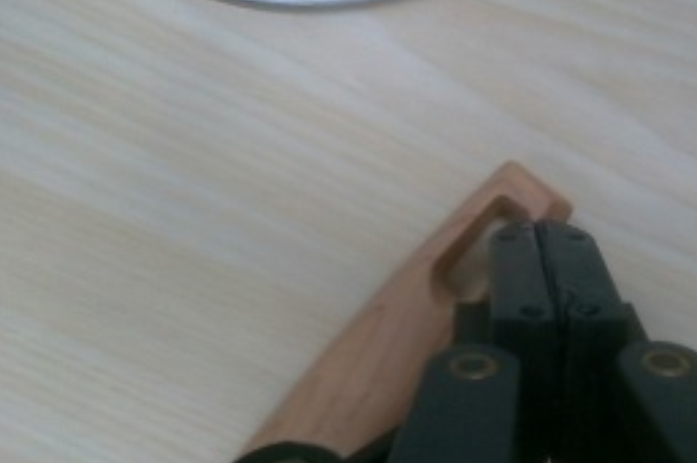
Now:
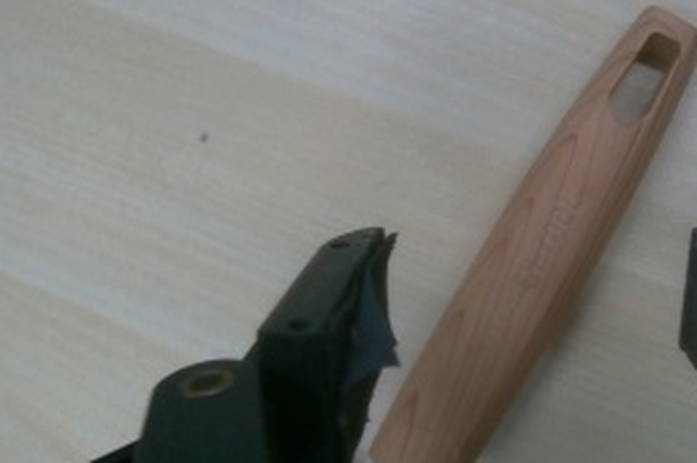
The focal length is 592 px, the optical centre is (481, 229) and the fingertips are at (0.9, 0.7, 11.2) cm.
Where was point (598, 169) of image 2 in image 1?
[402, 350]
